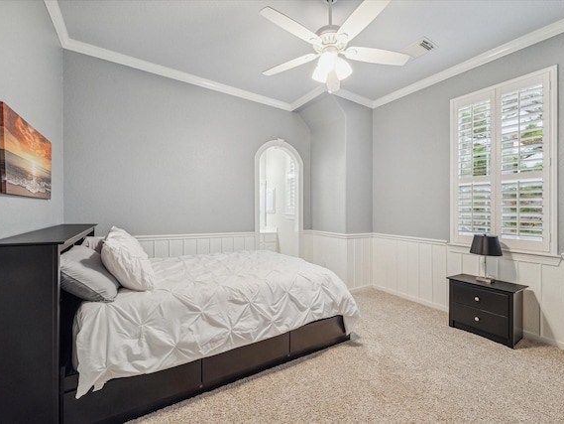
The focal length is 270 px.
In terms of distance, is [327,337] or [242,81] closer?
[327,337]

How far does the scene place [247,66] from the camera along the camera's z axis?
10.7 feet

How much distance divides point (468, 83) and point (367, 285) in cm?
298

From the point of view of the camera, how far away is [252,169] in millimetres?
4136

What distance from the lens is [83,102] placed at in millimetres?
3007

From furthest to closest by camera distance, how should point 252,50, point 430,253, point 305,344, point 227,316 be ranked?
point 430,253
point 252,50
point 305,344
point 227,316

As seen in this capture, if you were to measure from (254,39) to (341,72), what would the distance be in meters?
1.03

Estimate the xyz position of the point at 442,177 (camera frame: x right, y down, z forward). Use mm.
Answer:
(2019, -434, 3374)

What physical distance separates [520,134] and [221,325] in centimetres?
327

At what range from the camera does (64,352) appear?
1521 mm

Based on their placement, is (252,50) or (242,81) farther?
(242,81)

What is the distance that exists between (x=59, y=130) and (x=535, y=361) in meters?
4.82

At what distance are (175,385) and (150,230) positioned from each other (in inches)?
80.6

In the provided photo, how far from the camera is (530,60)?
2611mm

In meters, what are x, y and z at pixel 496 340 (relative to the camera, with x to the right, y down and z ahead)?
(2.03, 1.21, 2.53)

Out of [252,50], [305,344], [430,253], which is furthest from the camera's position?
[430,253]

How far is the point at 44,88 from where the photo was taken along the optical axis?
2325mm

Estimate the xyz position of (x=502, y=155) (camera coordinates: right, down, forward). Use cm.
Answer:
(229, -59, 278)

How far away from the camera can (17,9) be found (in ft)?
5.82

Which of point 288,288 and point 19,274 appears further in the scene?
point 288,288

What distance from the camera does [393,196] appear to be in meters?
4.01

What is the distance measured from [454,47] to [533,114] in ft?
3.37

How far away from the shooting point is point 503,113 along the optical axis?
2778 millimetres
